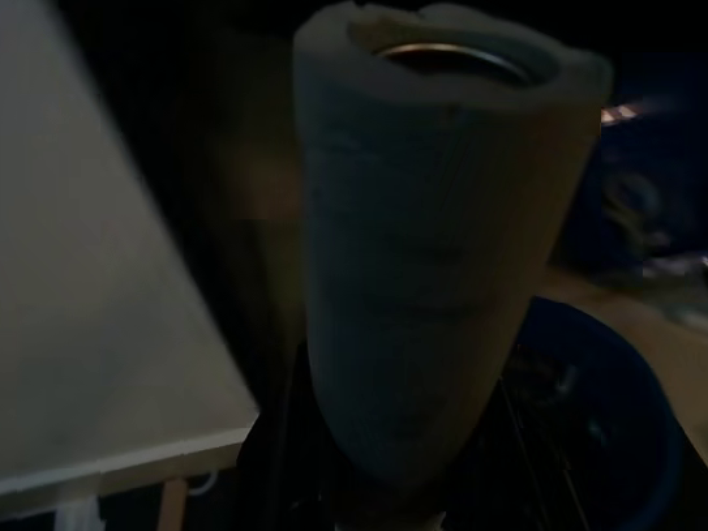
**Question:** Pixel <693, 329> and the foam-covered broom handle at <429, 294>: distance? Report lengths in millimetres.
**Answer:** Somewhere around 949 mm.

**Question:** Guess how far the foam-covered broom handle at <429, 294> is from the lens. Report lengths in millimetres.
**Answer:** It's roughly 54 mm from the lens.

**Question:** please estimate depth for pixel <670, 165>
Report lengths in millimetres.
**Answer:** It's roughly 920 mm from the lens.

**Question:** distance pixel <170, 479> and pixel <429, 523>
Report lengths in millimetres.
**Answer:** Best guess: 756 mm.

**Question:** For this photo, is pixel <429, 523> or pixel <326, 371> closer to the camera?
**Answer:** It's pixel <326, 371>.

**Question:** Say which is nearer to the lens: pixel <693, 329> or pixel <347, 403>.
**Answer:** It looks like pixel <347, 403> is nearer.

